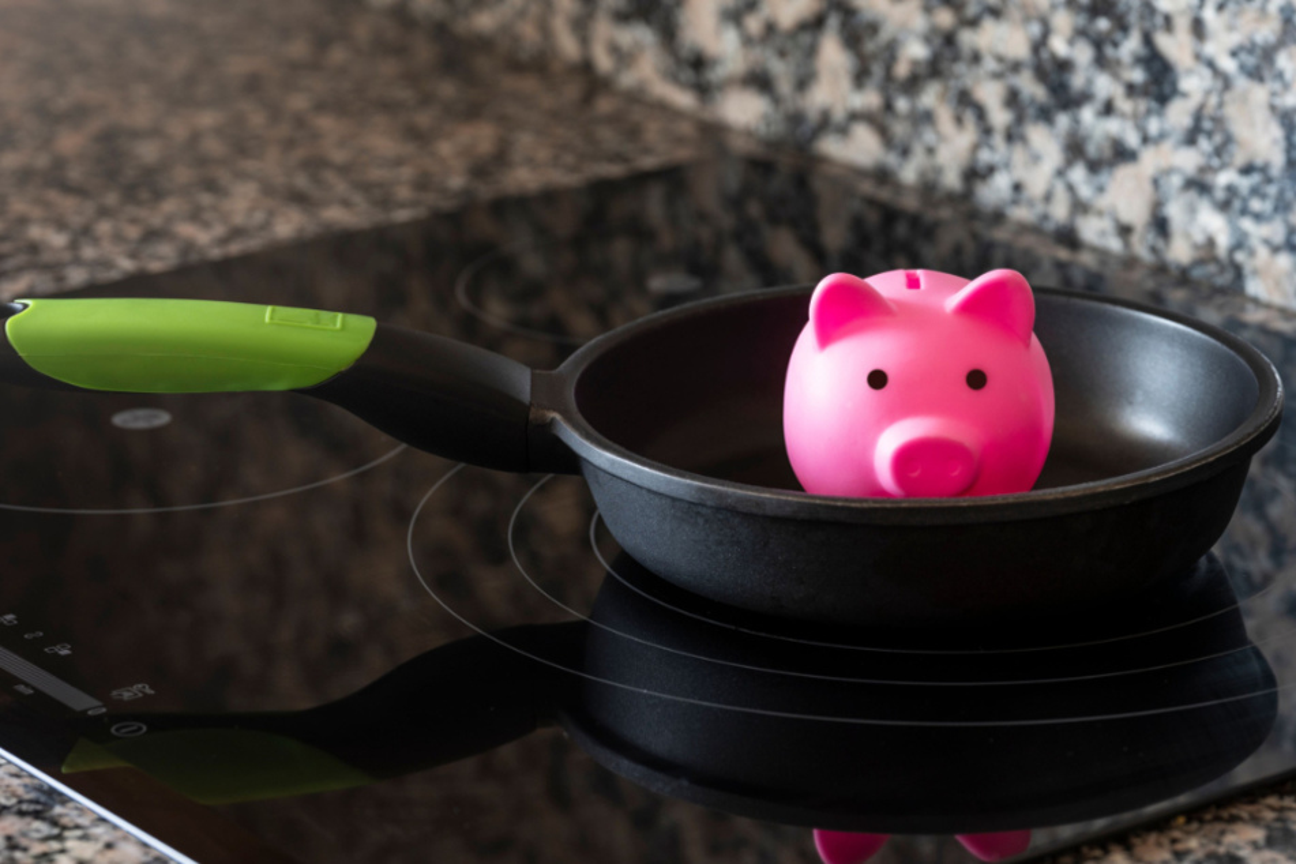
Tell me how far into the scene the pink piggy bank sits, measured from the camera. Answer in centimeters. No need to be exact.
71
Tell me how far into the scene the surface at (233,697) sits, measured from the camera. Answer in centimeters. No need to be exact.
72
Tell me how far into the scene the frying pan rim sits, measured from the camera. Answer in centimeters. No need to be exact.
66
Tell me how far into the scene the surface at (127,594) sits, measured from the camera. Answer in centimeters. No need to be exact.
78
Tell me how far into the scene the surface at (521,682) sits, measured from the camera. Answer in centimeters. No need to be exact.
72
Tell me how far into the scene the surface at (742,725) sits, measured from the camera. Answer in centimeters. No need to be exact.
69
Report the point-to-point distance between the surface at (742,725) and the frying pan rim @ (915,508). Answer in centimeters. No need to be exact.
9
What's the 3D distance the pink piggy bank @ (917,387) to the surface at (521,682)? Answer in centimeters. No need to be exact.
16
